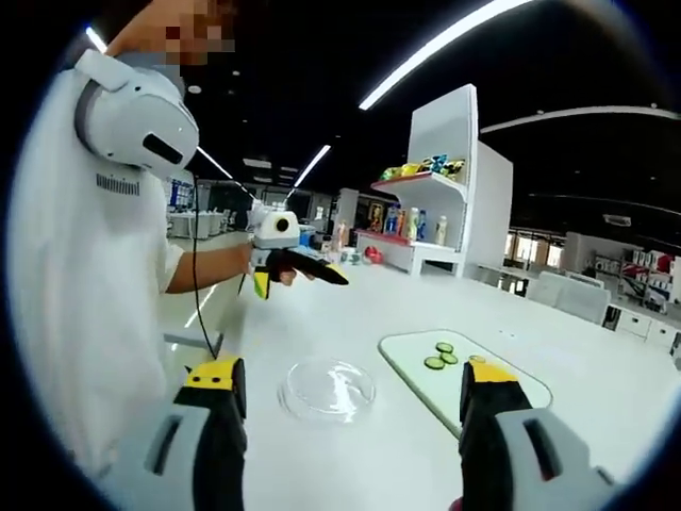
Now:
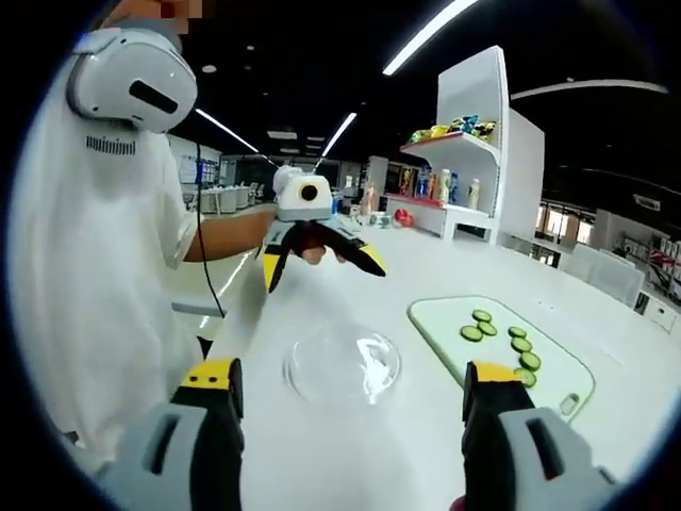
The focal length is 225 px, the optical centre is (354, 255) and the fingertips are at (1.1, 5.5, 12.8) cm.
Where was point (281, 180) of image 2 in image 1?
[259, 216]
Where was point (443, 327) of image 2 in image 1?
[409, 358]
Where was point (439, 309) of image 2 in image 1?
[407, 343]
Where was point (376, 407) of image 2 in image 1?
[354, 427]
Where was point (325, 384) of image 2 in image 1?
[311, 406]
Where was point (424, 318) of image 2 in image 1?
[392, 352]
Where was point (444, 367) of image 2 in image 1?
[412, 392]
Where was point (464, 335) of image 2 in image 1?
[428, 365]
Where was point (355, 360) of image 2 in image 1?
[334, 387]
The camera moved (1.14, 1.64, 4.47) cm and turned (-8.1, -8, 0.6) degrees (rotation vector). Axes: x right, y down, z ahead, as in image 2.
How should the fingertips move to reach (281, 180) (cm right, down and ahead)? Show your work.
Match in image 1: (259, 216)
Lens distortion: too large to triangulate
Depth ≈ 29.2 cm
Right of the camera ≈ -10.3 cm
Down from the camera ≈ -10.6 cm
From the fingertips = (right, down, depth) - fingertips = (-10.3, -10.6, 29.2) - (1.1, 5.5, 12.8) = (-11.4, -16.1, 16.4) cm
Would closing now pinch that exact spot? no
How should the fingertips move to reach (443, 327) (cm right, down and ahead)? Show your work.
Match in image 1: (409, 358)
Lens distortion: small
With the camera's turn undone = (409, 358) rotated by (8.1, 8, -0.6) degrees = (441, 324)
Parallax in y = 324 - 327 = -3 px, too small to triangulate
Depth ≈ 26.9 cm
Right of the camera ≈ 11.6 cm
Down from the camera ≈ 9.4 cm
From the fingertips = (right, down, depth) - fingertips = (11.6, 9.4, 26.9) - (1.1, 5.5, 12.8) = (10.5, 3.9, 14.1) cm
Would closing now pinch that exact spot? no
